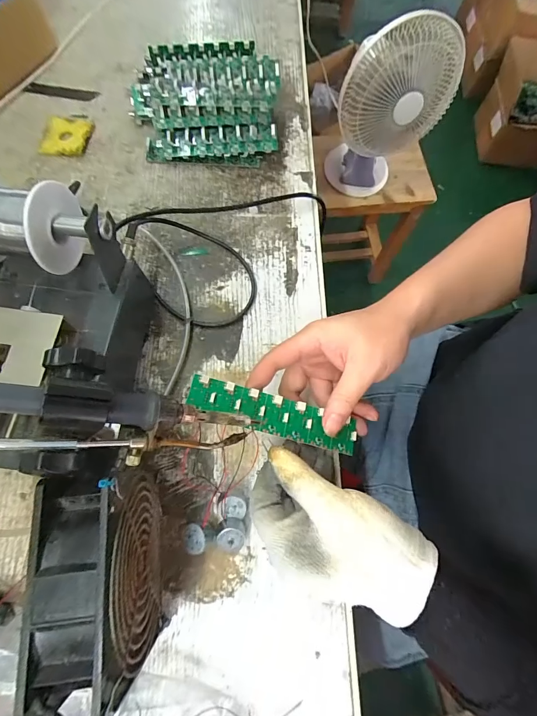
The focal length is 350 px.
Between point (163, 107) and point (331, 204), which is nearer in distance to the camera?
point (163, 107)

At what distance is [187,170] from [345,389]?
0.328 metres

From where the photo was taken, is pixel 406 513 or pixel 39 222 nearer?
pixel 39 222

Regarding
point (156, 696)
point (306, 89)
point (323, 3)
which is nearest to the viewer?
point (156, 696)

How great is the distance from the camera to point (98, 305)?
0.944ft

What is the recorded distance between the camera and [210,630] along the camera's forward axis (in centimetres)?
27.4

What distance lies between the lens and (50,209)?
249mm

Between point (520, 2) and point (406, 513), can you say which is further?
point (520, 2)

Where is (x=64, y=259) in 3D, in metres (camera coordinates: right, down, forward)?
(-0.157, -0.076, 0.267)

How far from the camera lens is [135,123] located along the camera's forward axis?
0.431 m

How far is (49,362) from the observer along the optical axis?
0.192m

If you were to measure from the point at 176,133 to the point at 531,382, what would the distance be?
0.442 m

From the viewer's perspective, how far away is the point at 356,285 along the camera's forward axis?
1107 mm

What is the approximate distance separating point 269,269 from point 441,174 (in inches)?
45.55

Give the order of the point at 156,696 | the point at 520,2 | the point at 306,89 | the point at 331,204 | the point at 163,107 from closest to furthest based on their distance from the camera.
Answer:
1. the point at 156,696
2. the point at 163,107
3. the point at 306,89
4. the point at 331,204
5. the point at 520,2

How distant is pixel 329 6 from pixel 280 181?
142.1 centimetres

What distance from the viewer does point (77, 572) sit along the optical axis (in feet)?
0.594

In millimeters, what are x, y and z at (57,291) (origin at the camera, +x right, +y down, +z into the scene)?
(-175, -55, 288)

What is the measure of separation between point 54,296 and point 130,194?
0.606 ft

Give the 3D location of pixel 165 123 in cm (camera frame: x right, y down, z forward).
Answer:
(-11.9, -27.1, 39.9)

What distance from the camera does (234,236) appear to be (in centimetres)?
39.1

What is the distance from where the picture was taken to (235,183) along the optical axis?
41.4 cm

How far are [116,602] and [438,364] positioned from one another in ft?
1.294
